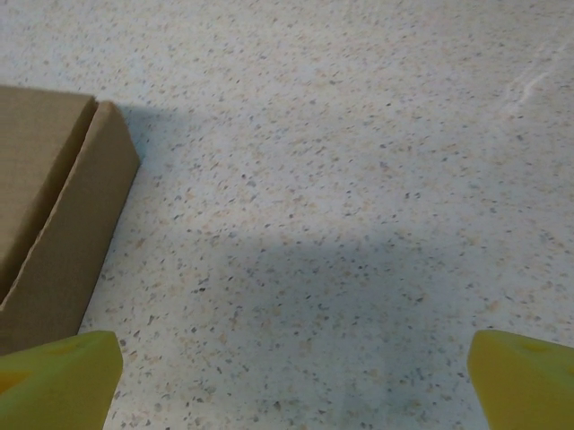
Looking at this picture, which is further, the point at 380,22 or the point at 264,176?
the point at 380,22

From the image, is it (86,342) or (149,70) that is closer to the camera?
(86,342)

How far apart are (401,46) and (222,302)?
0.246 metres

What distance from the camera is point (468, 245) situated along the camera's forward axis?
19.8 centimetres

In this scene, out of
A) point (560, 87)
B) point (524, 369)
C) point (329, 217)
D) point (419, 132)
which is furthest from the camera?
point (560, 87)

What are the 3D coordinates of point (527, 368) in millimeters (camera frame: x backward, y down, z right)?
(-72, 31, 50)

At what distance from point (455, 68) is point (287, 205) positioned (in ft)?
0.605

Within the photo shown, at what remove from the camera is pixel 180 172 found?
0.698 feet

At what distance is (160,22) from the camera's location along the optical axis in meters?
0.283

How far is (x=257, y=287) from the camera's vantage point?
181 mm

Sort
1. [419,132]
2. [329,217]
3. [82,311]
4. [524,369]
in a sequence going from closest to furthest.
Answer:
1. [524,369]
2. [82,311]
3. [329,217]
4. [419,132]

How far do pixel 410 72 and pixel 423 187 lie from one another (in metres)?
0.108

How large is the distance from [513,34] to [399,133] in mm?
168

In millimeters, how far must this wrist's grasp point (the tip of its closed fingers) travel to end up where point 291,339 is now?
79

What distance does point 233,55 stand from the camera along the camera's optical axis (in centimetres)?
26.8

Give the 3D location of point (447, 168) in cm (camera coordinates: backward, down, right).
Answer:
(-22.4, -3.2, 10.2)

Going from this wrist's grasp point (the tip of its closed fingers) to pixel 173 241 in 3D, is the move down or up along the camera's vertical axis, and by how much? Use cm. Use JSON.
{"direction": "up", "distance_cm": 2.2}

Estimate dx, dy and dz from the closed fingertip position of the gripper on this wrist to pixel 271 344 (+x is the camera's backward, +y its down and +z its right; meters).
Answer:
(-0.074, 0.025, -0.009)

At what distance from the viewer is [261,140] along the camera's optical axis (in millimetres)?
228

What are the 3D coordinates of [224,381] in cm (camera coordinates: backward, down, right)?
(-15.8, 7.4, -2.9)

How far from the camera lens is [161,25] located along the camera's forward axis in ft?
0.923

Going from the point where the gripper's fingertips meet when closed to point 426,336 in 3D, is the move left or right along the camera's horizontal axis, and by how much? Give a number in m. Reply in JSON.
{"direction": "right", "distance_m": 0.067}

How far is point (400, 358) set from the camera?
0.166m

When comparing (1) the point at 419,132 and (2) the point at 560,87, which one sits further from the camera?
(2) the point at 560,87

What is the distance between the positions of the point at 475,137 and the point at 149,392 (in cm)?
24.7

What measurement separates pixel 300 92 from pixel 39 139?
16.3 centimetres

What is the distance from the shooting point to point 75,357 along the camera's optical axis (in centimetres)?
7.7
